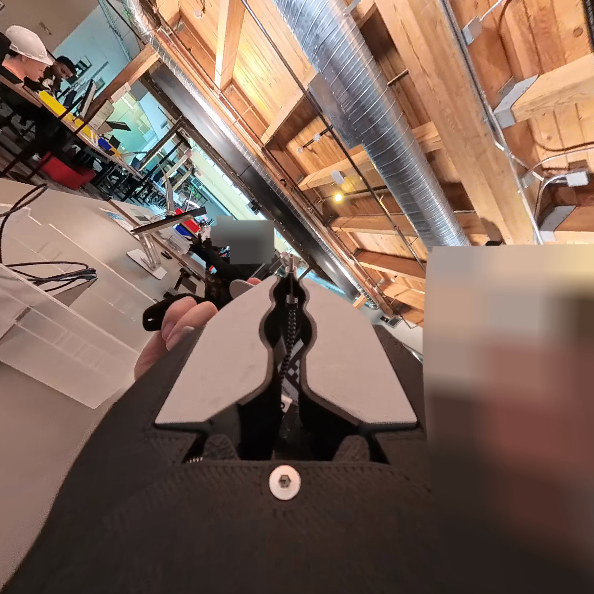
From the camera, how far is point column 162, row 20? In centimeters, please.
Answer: Its depth is about 466.2 centimeters.
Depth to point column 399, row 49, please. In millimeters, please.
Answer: 1965 millimeters or so.
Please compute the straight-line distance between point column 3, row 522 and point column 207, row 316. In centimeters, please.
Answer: ~22.8 centimeters
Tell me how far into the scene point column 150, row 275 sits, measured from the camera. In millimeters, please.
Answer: The camera is 1112 millimeters from point column 150, row 275.
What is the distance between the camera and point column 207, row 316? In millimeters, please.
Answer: Estimated at 213 millimeters.
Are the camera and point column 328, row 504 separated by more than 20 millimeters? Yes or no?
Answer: yes
